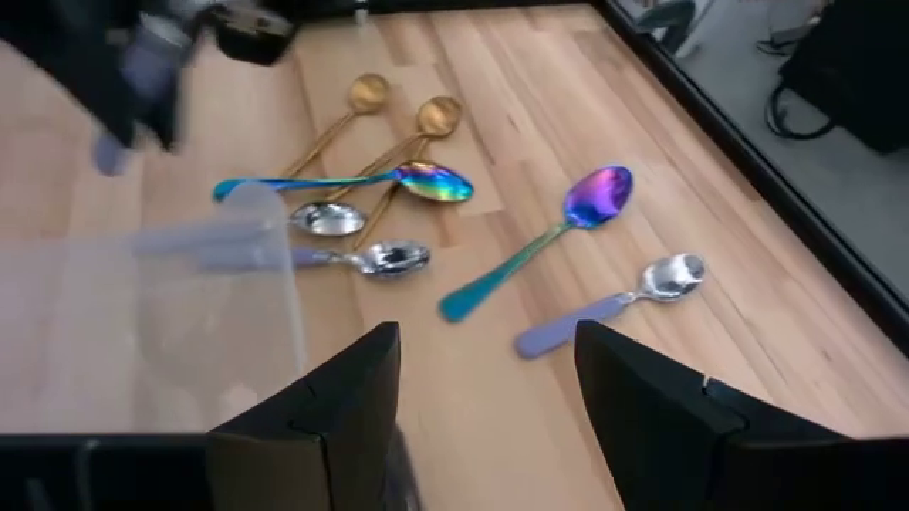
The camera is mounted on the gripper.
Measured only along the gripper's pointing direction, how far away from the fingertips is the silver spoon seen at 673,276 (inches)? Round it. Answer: about 9 inches
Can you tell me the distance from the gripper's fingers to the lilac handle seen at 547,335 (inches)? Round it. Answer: about 8 inches
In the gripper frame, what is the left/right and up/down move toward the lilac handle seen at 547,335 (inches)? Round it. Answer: right 2 inches and down 4 inches
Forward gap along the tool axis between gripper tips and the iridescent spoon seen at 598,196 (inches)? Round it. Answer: about 11 inches
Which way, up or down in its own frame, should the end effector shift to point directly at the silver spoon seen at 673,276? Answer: down
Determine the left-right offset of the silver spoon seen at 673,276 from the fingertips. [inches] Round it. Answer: right 6 inches
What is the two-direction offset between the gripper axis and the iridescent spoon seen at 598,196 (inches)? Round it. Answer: right 4 inches and down 1 inch
